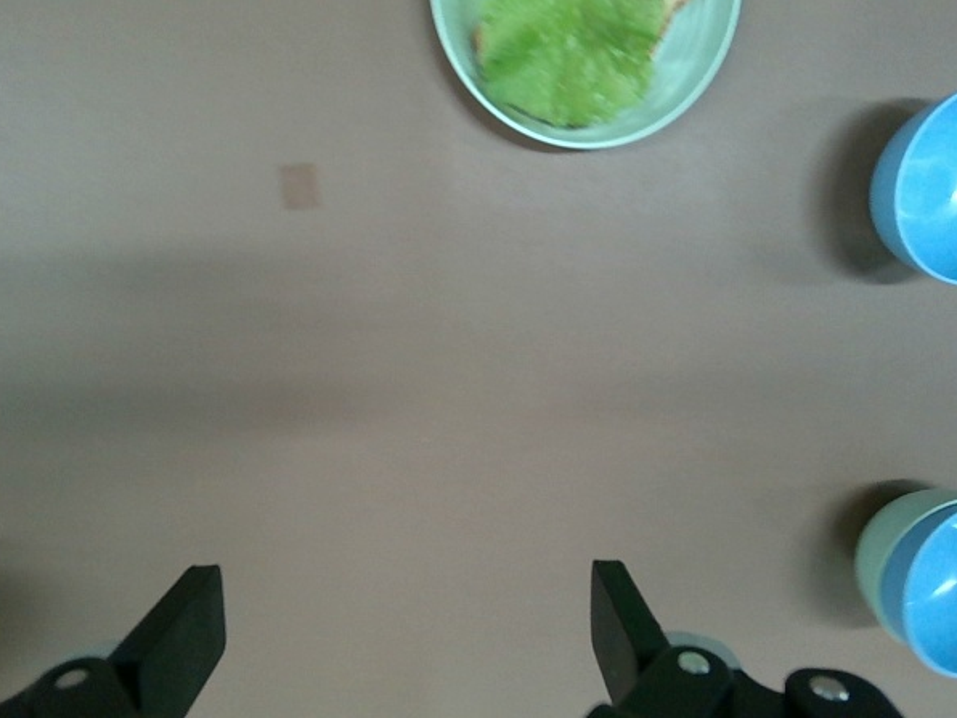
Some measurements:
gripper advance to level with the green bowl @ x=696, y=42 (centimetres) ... 26.2
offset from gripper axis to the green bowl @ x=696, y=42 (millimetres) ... 171 right / 235 up
